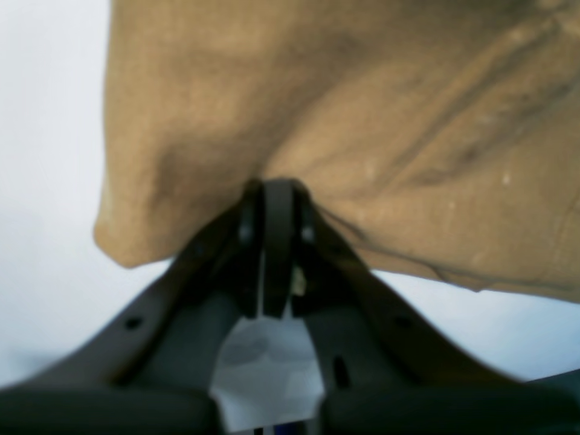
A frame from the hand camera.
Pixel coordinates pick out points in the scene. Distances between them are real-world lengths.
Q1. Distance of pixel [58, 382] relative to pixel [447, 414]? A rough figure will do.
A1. Around 56 mm, point to point.

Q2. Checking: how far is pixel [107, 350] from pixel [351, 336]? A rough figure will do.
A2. I get 49 mm.

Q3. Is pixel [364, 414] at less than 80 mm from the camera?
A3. Yes

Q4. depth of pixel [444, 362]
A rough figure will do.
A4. Close to 57 mm.

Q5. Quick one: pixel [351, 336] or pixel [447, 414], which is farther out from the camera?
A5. Probably pixel [351, 336].

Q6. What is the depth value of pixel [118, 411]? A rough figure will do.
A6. The camera is 38 mm from pixel [118, 411].

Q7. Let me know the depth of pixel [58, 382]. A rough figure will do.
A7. Maybe 48 mm.

